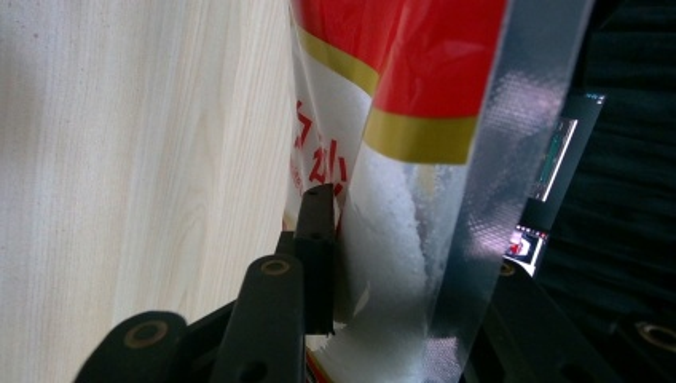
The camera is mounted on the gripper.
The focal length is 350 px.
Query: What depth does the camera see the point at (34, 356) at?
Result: 202 mm
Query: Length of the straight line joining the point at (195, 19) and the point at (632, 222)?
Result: 1897 mm
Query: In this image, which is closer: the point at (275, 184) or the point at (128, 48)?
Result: the point at (128, 48)
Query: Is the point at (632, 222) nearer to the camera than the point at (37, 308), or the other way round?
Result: the point at (37, 308)
